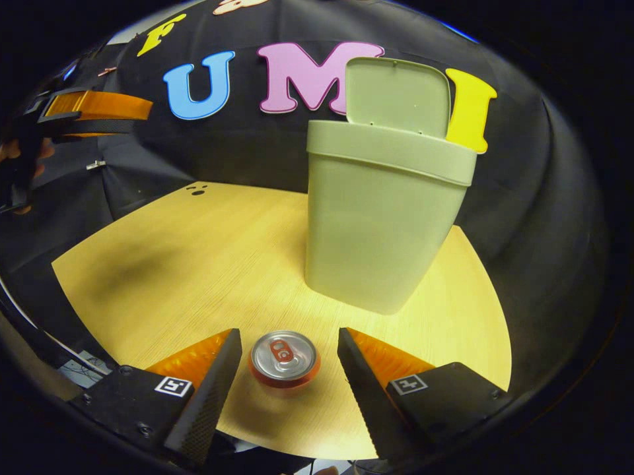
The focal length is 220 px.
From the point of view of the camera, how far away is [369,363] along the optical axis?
9.5 centimetres

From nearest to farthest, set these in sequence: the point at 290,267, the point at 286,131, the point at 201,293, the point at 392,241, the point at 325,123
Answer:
1. the point at 325,123
2. the point at 392,241
3. the point at 201,293
4. the point at 290,267
5. the point at 286,131

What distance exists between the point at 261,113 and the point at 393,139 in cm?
52.3

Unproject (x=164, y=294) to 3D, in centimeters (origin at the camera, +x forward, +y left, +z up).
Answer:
(28.8, 26.3, -11.4)

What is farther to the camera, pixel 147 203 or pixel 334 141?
pixel 147 203

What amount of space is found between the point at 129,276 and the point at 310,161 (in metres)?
0.428

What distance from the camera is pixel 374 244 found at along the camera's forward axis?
0.259 meters

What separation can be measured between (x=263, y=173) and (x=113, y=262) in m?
0.580

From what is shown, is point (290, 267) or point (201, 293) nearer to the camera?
point (201, 293)

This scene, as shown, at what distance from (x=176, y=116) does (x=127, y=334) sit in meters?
0.797

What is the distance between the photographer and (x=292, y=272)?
38.4 centimetres

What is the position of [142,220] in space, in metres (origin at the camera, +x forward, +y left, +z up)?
(0.506, 0.549, 0.071)

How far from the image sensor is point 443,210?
0.642ft

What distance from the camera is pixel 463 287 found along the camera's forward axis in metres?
0.367

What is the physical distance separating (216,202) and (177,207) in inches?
5.44

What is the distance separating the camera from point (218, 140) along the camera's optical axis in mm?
615

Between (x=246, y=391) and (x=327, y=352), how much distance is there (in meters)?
0.122

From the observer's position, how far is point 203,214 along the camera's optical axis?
1.842 ft

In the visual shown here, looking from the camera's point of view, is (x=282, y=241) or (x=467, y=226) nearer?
(x=282, y=241)

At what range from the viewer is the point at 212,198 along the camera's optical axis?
2.179 ft

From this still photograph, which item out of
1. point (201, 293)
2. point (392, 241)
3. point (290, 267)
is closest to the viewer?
point (392, 241)

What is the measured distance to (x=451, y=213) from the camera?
0.197 m

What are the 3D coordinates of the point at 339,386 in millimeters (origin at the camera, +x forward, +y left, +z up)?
(197, -36, -205)
